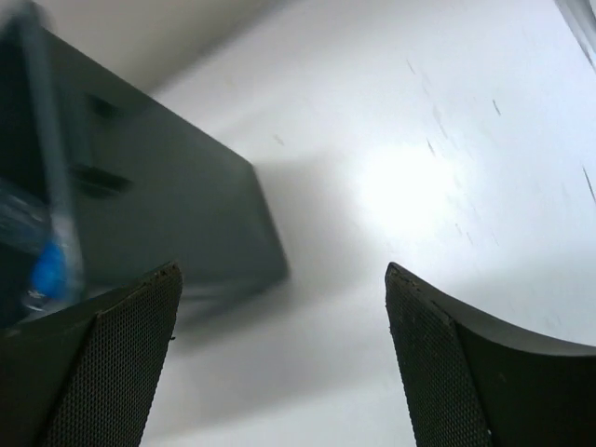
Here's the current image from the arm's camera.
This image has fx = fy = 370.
What depth does the camera see pixel x=154, y=46 at?
a. 0.65 metres
b. 1.07 metres
-> a
Estimate how far from the lens pixel x=351, y=236 is.
a. 0.34 metres
b. 0.23 metres
c. 0.50 metres
d. 0.16 metres
-> c
Depth-wise, pixel x=459, y=102 or pixel x=210, y=275: which comes first?
a. pixel x=210, y=275
b. pixel x=459, y=102
-> a
